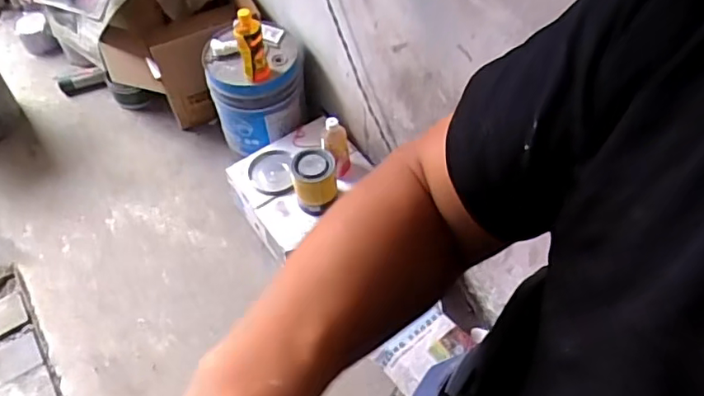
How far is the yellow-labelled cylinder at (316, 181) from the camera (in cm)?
139.6
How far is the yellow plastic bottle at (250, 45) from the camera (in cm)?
141.2
